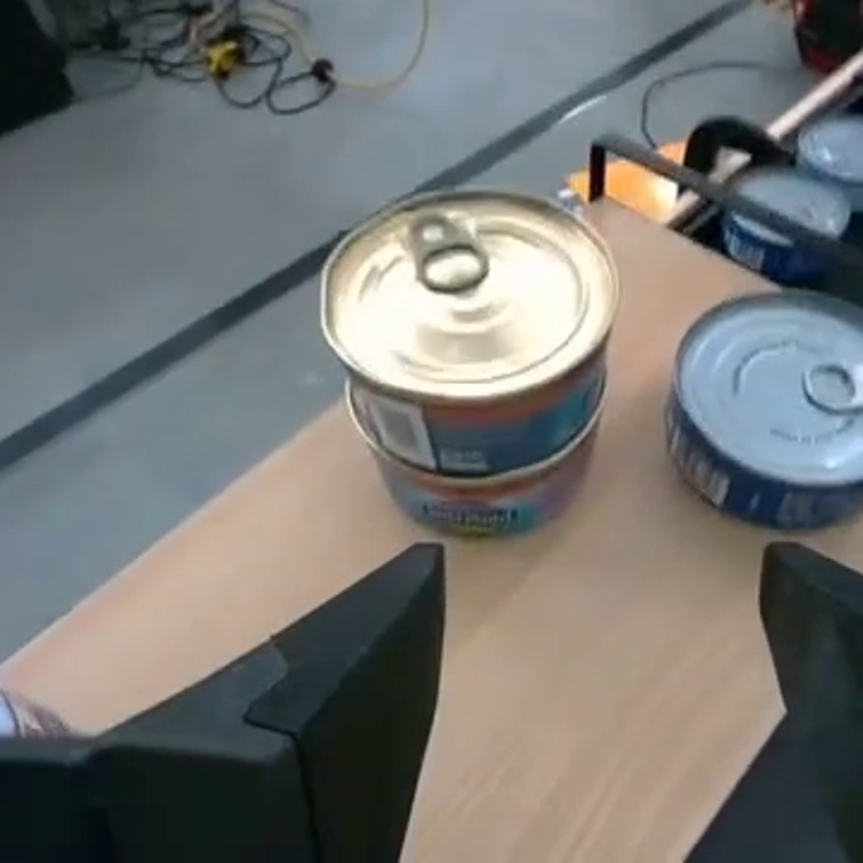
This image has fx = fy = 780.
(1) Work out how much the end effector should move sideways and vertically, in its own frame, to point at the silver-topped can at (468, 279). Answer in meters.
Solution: left: 0.031 meters, then up: 0.021 meters
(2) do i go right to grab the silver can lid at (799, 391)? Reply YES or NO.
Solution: YES
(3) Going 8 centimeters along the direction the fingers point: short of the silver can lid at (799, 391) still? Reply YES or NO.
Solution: YES
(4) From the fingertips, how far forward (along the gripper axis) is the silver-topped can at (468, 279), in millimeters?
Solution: 135 millimeters
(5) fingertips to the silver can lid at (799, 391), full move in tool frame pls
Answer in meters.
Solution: right: 0.080 meters, then down: 0.021 meters, then forward: 0.160 meters
